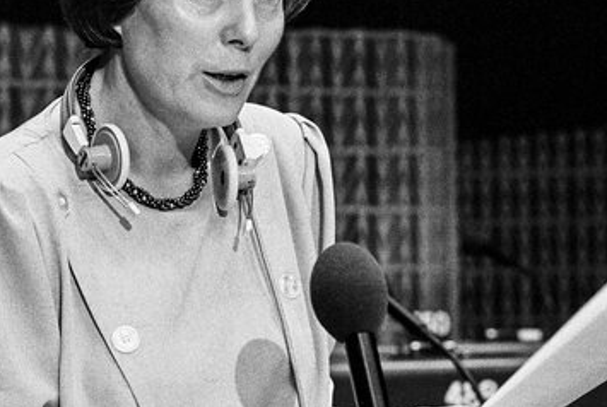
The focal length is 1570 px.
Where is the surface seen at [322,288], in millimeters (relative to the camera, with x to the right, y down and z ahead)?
(13, 58, 1074)

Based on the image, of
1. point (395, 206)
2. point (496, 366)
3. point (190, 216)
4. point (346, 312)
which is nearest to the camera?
point (346, 312)

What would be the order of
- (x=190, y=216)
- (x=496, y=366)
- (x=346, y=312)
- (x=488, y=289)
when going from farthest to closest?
(x=488, y=289)
(x=496, y=366)
(x=190, y=216)
(x=346, y=312)

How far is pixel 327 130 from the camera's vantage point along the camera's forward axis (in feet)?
27.2

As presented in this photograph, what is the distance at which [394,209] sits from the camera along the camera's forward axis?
845 cm

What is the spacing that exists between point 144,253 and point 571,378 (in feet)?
1.17

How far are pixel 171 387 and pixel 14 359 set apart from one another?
124mm

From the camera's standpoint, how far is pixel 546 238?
10.2 meters

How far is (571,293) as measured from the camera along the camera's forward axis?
33.5 ft

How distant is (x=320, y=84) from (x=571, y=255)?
2.58 meters

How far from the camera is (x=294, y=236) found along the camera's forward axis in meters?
1.35

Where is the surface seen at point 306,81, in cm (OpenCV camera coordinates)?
(2, -65, 843)

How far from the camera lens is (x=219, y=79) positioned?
1212mm

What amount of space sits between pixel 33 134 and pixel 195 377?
236mm

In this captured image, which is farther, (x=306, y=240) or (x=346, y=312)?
(x=306, y=240)

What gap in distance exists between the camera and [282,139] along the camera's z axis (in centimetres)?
136

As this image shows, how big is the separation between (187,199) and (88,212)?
93 millimetres

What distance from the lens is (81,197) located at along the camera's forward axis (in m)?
1.23

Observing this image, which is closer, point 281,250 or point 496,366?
point 281,250

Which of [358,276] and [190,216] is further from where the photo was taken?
[190,216]

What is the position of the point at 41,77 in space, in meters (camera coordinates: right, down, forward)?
(-1.33, -0.64, 7.92)

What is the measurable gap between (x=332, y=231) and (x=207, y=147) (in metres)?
0.15

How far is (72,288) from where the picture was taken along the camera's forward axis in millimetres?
1196
